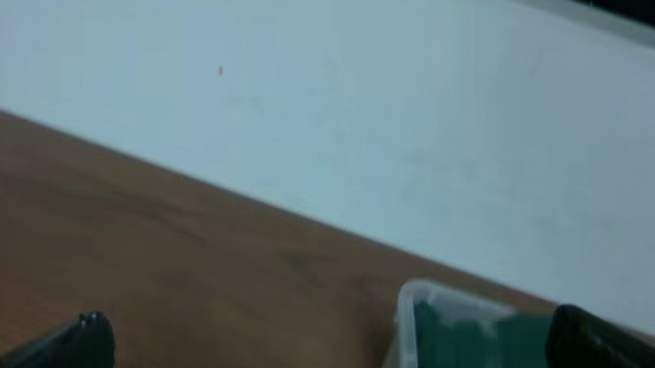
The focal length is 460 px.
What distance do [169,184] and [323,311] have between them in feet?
0.91

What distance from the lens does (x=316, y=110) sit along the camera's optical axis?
58.2 cm

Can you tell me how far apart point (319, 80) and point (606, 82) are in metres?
0.33

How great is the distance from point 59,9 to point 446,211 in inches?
22.45

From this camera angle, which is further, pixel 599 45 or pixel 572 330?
pixel 599 45

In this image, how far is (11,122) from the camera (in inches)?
24.62

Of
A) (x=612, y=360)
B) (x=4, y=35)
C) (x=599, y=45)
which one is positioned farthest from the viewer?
(x=4, y=35)

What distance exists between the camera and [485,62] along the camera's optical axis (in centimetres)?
52.7

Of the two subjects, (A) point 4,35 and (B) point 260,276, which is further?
(A) point 4,35

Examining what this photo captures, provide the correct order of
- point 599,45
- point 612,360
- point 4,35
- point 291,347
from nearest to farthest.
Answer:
point 612,360 → point 291,347 → point 599,45 → point 4,35

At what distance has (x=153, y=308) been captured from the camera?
447mm

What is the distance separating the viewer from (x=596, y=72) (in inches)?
20.26

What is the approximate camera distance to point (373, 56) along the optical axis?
0.54 meters

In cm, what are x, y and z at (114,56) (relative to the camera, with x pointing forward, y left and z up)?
(58.8, 28.0, 16.7)

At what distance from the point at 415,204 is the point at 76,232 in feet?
1.36

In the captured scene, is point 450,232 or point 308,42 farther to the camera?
point 450,232

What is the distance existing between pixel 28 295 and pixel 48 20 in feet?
1.20

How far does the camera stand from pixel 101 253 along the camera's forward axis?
1.583 feet

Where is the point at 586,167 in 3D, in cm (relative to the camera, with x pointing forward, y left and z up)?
(56.8, -32.2, 2.0)

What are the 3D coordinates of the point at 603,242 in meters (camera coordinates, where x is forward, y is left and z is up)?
(0.613, -0.368, -0.077)

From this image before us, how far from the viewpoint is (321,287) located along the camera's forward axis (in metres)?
0.55

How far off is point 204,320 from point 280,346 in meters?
0.08

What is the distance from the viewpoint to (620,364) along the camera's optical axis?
7.2 centimetres
